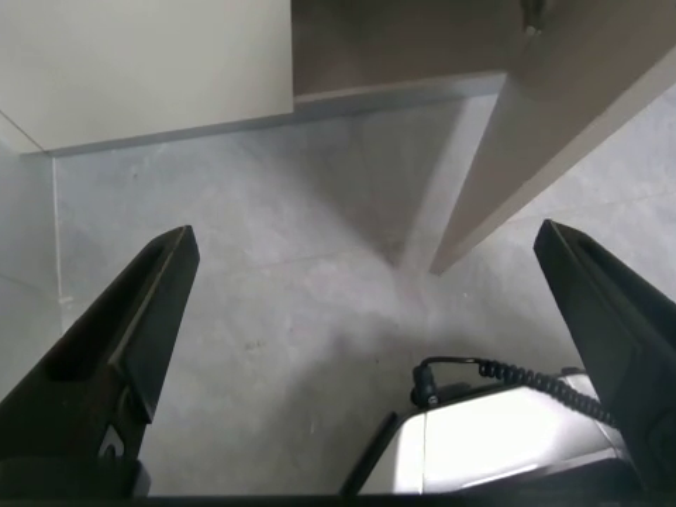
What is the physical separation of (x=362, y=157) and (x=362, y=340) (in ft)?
1.06

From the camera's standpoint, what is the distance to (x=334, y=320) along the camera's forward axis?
0.75 m

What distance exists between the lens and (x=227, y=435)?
2.256 feet

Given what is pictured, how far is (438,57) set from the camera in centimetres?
74.7

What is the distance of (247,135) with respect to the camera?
80.2 centimetres

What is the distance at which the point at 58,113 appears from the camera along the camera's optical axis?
1.932 ft

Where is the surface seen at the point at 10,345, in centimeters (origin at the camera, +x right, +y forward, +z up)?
(-42.3, 57.6, -11.9)

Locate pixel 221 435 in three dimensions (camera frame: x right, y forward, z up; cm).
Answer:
(-17.8, 68.7, -27.8)

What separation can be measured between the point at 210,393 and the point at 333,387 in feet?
0.62

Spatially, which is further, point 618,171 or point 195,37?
point 618,171

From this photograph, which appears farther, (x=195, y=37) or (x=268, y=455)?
(x=268, y=455)

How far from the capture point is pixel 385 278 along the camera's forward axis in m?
0.78

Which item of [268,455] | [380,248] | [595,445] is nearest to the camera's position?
[595,445]

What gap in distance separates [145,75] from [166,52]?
0.154 feet

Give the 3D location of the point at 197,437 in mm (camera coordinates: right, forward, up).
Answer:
(-213, 683, -279)

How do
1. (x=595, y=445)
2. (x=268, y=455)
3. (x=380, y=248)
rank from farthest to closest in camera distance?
(x=380, y=248) > (x=268, y=455) > (x=595, y=445)

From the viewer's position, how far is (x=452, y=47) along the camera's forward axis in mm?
752

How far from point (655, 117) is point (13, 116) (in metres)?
1.11

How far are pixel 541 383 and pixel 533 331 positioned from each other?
29.9cm

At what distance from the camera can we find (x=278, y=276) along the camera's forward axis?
29.89 inches

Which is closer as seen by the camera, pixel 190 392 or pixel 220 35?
pixel 220 35

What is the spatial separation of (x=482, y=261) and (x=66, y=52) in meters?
0.67

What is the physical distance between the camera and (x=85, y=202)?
2.452ft
